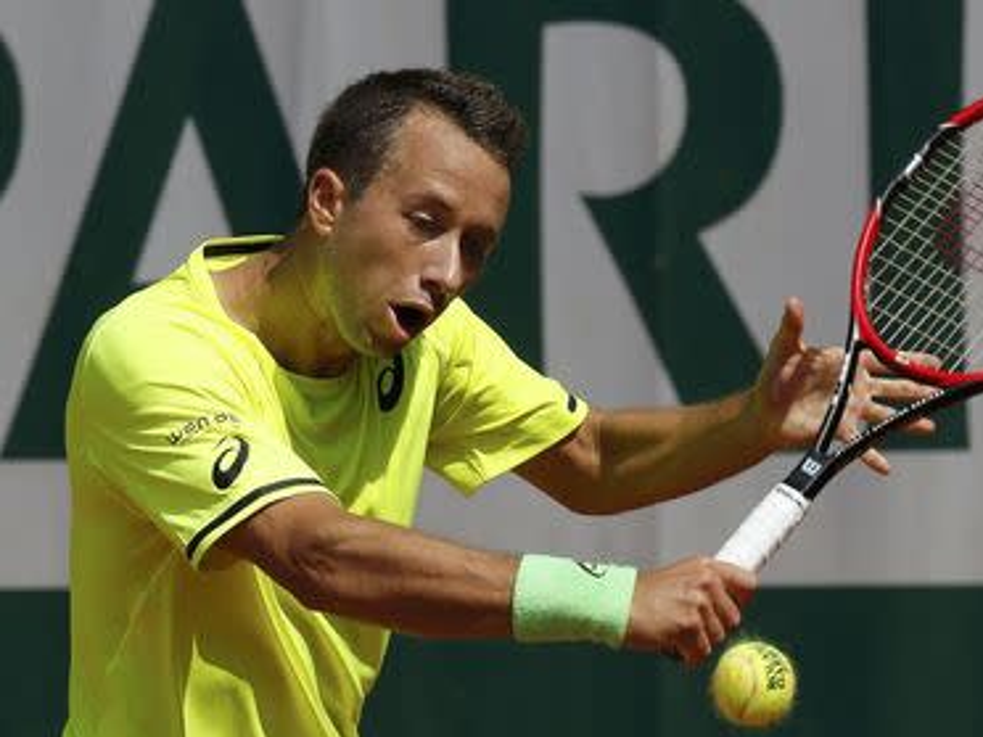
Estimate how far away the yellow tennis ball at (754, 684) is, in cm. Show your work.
Edge pixels: (753, 639), (753, 729)
Real span ≈ 11.8 cm
Apparent span = 729 − 639 = 90 px
Focal length ≈ 5480 px
Depth = focal length × real span / apparent span = 5480 × 11.8 / 90 = 718.5 cm
